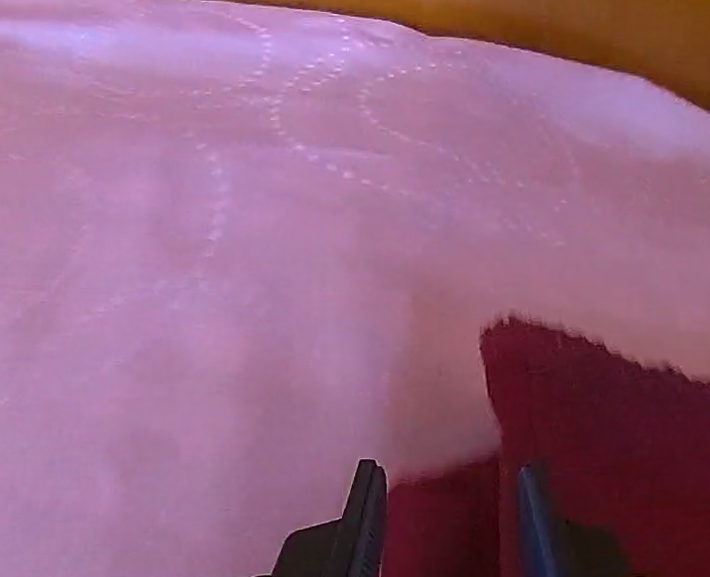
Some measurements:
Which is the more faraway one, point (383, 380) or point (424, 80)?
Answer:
Point (424, 80).
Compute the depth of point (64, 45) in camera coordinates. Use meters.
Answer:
0.303 m.
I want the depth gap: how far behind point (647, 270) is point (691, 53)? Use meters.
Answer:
0.114 m.
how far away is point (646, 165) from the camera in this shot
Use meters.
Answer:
0.293 m.
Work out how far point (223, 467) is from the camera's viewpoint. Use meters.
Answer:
0.159 m.
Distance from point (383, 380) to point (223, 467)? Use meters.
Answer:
0.055 m.
